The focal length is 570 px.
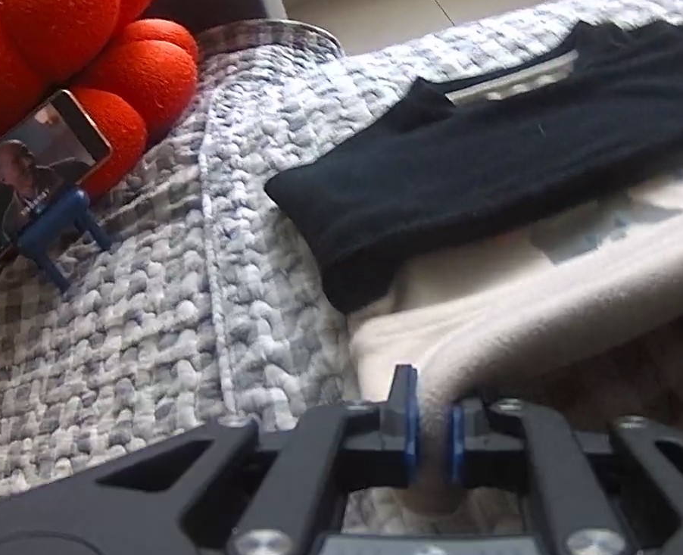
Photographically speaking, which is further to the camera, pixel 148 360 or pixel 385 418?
pixel 148 360

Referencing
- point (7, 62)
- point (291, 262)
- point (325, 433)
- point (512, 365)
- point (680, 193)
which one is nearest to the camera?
point (325, 433)

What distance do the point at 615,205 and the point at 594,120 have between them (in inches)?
2.89

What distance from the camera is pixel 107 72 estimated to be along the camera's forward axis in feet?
1.730

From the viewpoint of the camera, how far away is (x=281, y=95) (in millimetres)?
518

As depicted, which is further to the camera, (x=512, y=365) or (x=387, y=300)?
(x=387, y=300)

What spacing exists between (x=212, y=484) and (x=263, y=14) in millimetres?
746

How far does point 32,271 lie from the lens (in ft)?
1.509

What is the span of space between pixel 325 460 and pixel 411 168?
0.860 ft

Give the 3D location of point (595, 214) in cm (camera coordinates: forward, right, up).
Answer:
(26.7, 12.9, 3.2)

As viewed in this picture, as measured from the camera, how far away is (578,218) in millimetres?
269

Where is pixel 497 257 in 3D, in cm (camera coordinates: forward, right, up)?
(26.9, 7.6, 0.9)

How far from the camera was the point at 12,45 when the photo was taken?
425mm

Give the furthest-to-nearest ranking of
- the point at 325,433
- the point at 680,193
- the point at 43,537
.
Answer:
the point at 680,193 → the point at 325,433 → the point at 43,537

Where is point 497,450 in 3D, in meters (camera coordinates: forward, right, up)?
(0.099, 0.028, -0.032)

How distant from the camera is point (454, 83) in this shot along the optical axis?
0.404m

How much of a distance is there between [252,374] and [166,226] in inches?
7.82

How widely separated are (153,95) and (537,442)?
0.536 metres

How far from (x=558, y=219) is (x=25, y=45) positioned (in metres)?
0.471

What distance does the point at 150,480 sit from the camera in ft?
0.268

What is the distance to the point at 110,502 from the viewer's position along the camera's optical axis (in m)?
0.069

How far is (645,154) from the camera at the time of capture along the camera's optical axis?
0.270m
